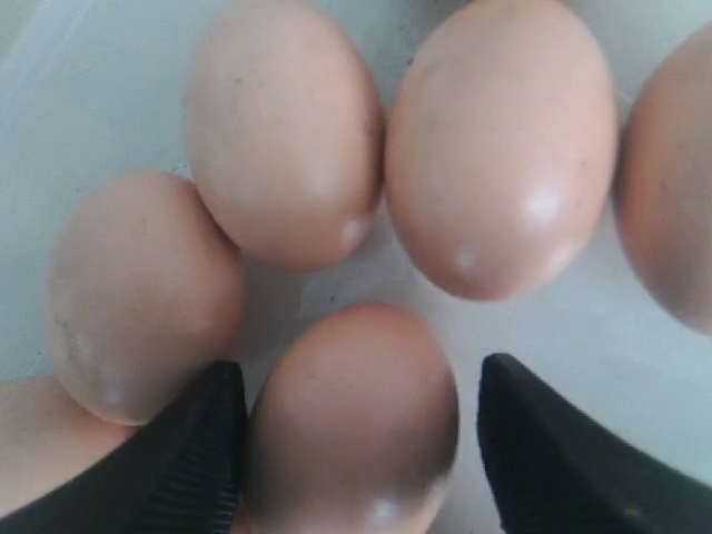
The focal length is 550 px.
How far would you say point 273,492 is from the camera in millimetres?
97

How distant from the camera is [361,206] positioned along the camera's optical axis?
0.10 m

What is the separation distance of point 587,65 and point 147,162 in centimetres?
11.5

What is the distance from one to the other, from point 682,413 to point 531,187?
77 millimetres

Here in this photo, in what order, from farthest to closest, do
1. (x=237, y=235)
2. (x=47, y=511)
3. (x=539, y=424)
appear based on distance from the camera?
(x=237, y=235), (x=539, y=424), (x=47, y=511)

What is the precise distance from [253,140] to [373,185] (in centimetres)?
2.4

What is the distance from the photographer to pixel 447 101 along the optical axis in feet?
0.30

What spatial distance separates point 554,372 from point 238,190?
0.284ft

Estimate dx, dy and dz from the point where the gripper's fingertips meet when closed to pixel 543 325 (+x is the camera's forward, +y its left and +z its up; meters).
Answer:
(0.013, -0.044, 0.014)

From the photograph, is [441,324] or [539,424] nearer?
[539,424]

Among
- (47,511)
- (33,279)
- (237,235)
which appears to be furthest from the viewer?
(33,279)

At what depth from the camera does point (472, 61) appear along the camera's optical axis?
9.3 cm

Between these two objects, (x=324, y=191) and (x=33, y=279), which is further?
(x=33, y=279)

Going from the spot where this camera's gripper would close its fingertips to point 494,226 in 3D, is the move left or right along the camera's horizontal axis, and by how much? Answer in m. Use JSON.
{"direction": "right", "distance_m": 0.022}

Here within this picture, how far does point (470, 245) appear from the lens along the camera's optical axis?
0.09 metres

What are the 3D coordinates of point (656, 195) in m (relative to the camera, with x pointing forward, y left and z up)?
(0.089, -0.049, 0.008)

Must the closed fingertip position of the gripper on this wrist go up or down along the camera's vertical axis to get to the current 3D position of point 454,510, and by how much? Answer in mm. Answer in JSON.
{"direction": "down", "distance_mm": 33}

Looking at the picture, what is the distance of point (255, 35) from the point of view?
0.10 metres

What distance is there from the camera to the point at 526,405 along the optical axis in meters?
0.09

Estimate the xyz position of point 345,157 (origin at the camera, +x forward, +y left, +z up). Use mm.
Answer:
(102, 2, 16)

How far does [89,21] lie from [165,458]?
130 millimetres

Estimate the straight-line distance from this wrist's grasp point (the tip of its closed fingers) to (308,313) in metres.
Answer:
0.03

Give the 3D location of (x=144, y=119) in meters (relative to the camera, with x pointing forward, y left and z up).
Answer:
(0.153, 0.058, 0.035)

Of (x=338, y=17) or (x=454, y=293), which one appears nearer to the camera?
(x=454, y=293)

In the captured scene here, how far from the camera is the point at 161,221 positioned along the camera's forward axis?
0.11 metres

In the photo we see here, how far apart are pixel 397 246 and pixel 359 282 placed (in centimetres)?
1.4

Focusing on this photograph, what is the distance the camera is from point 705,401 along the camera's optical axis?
12.7 cm
